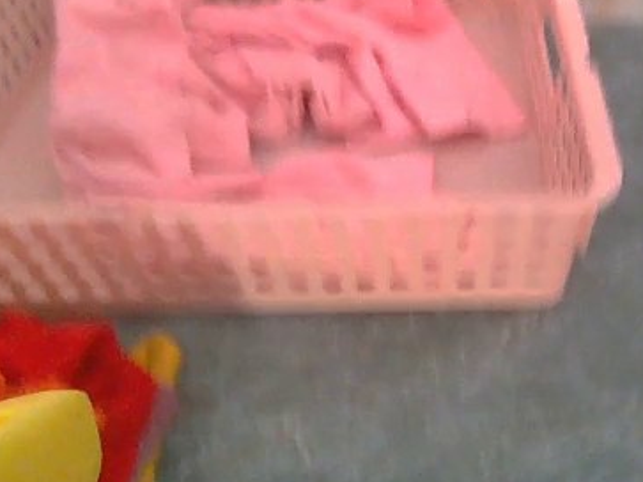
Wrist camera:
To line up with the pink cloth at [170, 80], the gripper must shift left.
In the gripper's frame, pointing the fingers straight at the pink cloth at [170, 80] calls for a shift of 14.6 centimetres left and 6.0 centimetres down.
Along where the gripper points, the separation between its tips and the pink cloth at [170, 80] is 28.7 centimetres.
